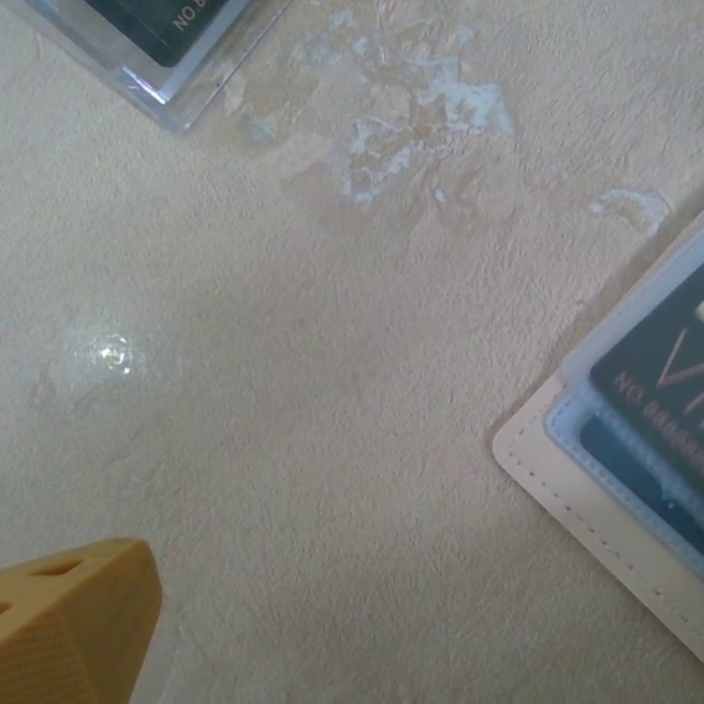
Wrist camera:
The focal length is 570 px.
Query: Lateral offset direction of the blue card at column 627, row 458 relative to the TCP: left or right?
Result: Right, no doubt.
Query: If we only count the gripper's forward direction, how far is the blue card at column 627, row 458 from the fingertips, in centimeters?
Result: About 1.6 centimeters along the axis.
